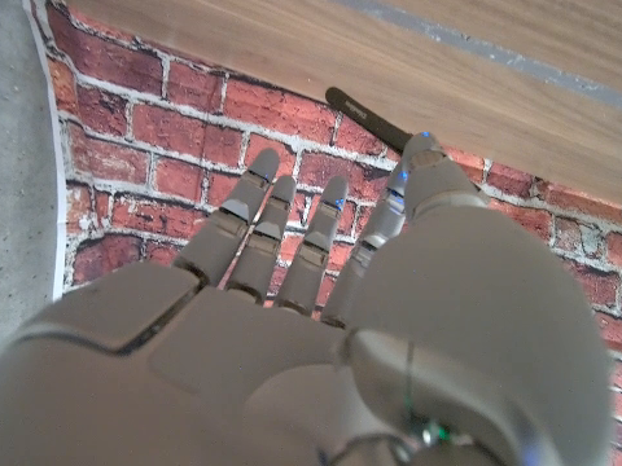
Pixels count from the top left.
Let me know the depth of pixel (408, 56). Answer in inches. Approximately 10.7 in.
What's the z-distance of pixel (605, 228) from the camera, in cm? The depth is 52.2 cm.
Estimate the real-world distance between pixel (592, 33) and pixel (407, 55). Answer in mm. My estimate is 128 mm.
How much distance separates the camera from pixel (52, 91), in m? Roughly 0.353 m from the viewpoint.
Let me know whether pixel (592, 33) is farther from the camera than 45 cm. no
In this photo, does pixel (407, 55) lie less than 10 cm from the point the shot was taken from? no
